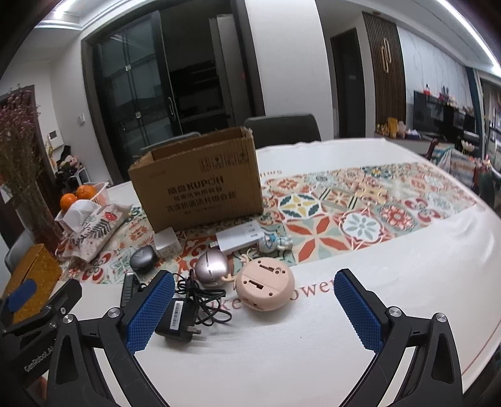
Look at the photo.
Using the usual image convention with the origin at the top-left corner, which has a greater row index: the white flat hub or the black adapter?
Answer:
the black adapter
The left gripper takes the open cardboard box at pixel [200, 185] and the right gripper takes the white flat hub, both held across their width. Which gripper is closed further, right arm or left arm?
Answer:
right arm
